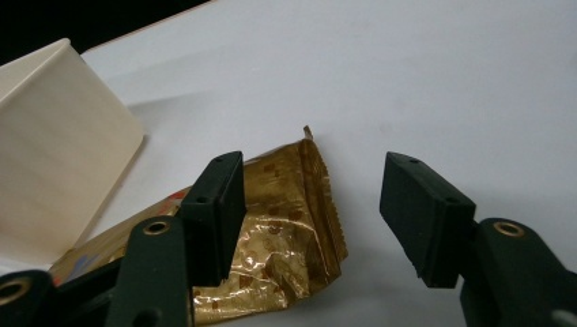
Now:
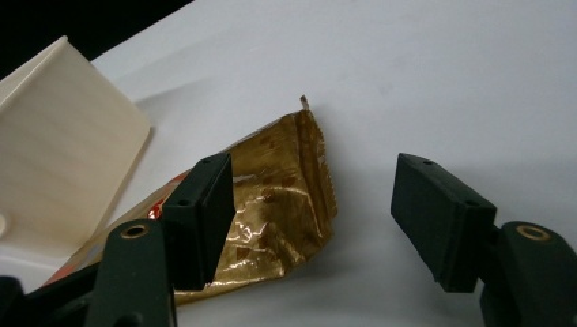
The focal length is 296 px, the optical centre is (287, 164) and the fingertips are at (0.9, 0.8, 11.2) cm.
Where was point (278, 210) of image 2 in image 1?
[284, 242]
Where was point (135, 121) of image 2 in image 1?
[129, 129]
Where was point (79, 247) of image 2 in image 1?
[61, 256]
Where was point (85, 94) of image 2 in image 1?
[82, 98]
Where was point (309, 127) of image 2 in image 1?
[313, 158]
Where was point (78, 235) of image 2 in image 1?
[60, 243]
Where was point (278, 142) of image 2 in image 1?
[283, 172]
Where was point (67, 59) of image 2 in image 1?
[68, 62]
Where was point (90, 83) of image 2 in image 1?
[88, 88]
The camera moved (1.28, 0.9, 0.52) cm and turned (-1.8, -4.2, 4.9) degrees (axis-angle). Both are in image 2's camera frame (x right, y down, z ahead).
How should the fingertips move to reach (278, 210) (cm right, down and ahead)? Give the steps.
Match in image 1: (284, 242)
Lens distortion: small
With the camera's turn undone = (284, 242) rotated by (1.8, 4.2, -4.9) degrees = (312, 231)
Shift in x = 312 - 278 = 34 px
Pixels from centre = 312 - 287 = 25 px
Depth = (focal length × move right - pixels from centre × move ahead) / shift = (296 × 1.28 - 25 × 0.52) / 34 = (378.88 - 13) / 34 = 365.88 / 34 = 10.8 cm
Right of the camera = (x - centre x) × depth / focal length = (278 - 287) × 10.8 / 296 = -0.3 cm
Down from the camera = (y - centre y) × depth / focal length = (210 - 164) × 10.8 / 296 = 1.7 cm
Offset = (right, down, depth) - fingertips = (-0.3, 1.7, 10.8) - (0.9, 0.8, 11.2) = (-1.2, 0.9, -0.4) cm
Between the fingers? yes
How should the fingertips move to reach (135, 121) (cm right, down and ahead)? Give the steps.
Match in image 1: (129, 129)
Lens distortion: small
With the camera's turn undone = (129, 129) rotated by (1.8, 4.2, -4.9) degrees = (153, 133)
Shift in x = 153 - 135 = 18 px
Pixels from centre = 153 - 287 = -134 px
Depth = (focal length × move right - pixels from centre × move ahead) / shift = (296 × 1.28 - (-134) × 0.52) / 18 = (378.88 - (-69.68)) / 18 = 448.56 / 18 = 24.9 cm
Right of the camera = (x - centre x) × depth / focal length = (135 - 287) × 24.9 / 296 = -12.8 cm
Down from the camera = (y - centre y) × depth / focal length = (121 - 164) × 24.9 / 296 = -3.6 cm
Offset = (right, down, depth) - fingertips = (-12.8, -3.6, 24.9) - (0.9, 0.8, 11.2) = (-13.7, -4.4, 13.7) cm
Between the fingers? no
